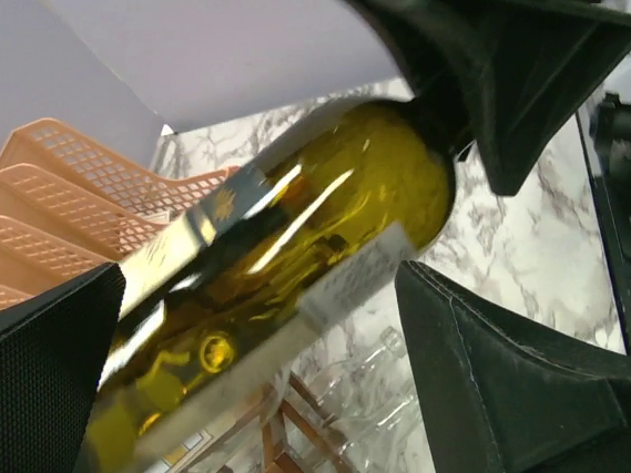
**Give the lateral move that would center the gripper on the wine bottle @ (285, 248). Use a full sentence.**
To be in line with the wine bottle @ (285, 248), the fingertips should slide 1 centimeter to the right.

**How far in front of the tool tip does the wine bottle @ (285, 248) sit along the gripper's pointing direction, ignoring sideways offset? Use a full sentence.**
To be level with the wine bottle @ (285, 248), the gripper must still advance 2 centimeters.

